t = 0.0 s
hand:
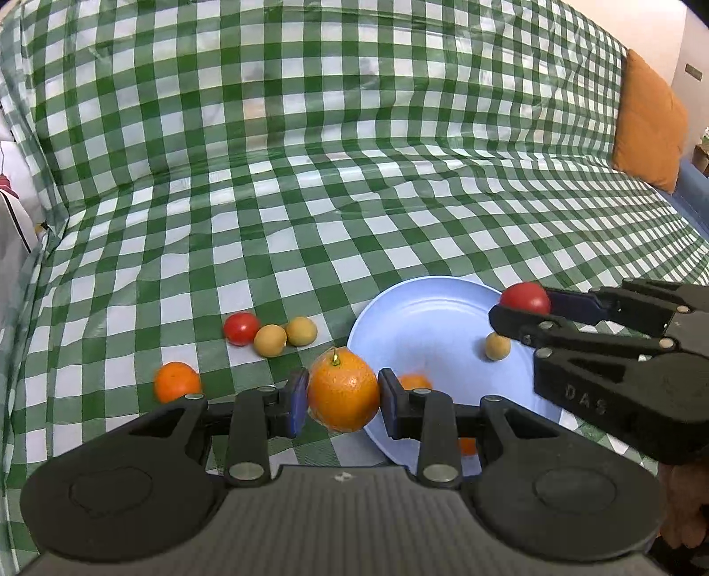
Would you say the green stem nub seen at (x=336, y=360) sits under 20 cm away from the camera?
yes
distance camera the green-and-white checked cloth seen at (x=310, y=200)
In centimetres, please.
approx. 42.7 cm
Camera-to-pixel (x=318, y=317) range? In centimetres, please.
approx. 31.2 cm
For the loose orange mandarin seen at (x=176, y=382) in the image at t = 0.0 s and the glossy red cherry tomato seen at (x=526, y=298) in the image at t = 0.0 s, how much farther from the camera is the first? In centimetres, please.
approx. 4.9 cm
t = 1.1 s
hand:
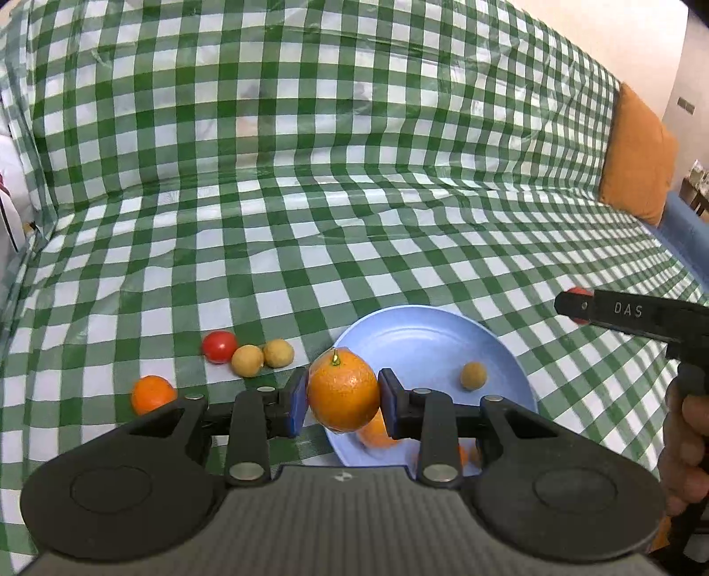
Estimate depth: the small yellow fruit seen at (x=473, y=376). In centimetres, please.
approx. 28.5 cm
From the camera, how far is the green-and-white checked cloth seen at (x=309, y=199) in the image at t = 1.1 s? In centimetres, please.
approx. 46.5 cm
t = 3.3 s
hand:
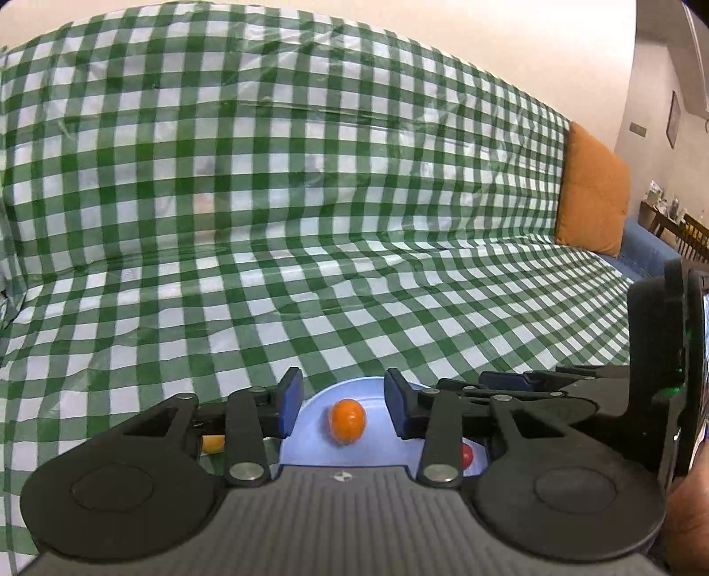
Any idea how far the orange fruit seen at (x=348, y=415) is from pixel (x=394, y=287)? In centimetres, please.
approx. 27.7 cm
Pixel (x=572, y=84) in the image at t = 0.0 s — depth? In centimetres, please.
approx. 55.2 cm
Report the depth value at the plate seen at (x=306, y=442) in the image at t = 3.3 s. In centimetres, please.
approx. 27.8 cm
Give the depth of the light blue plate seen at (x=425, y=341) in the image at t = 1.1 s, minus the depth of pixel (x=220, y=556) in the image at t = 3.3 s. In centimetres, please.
28.9 cm
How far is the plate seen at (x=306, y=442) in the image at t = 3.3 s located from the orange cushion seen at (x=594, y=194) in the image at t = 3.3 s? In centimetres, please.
approx. 121.5 cm
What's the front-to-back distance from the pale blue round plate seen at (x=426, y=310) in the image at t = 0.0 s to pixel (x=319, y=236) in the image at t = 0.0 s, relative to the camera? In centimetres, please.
approx. 6.2 cm
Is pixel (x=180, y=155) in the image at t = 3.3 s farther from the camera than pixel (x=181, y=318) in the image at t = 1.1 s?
yes
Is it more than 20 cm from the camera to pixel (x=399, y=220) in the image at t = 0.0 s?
yes
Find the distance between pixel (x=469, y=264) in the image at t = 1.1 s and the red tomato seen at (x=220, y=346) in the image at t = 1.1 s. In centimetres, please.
approx. 33.5 cm
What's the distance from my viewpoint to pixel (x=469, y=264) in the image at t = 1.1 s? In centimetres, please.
approx. 43.2 cm
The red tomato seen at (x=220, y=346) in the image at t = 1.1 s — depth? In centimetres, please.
approx. 27.3 cm
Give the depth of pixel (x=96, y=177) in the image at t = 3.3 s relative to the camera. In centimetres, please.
approx. 35.8 cm
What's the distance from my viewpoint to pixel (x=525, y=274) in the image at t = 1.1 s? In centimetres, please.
approx. 44.1 cm
